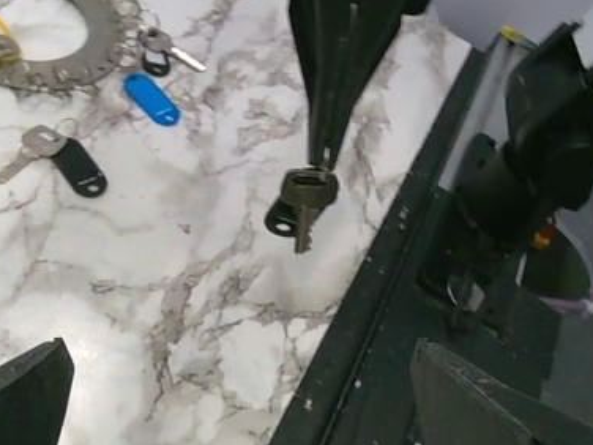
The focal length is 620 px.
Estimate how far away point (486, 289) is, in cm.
44.5
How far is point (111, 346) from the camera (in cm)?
32.9
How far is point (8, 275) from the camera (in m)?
0.33
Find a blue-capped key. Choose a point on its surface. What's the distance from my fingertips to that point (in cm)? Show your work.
Where the fingertips would meet: pixel (239, 360), depth: about 14.9 cm
Blue-capped key: pixel (144, 92), depth: about 43.1 cm
Forward = object depth - fingertip depth = 43.1 - 14.9 = 28.2 cm
Right of the fingertips: about -7.9 cm
Down from the fingertips: about -15.1 cm
Distance = sqrt(forward^2 + right^2 + down^2) = sqrt(28.2^2 + (-7.9)^2 + (-15.1)^2) = 32.9 cm
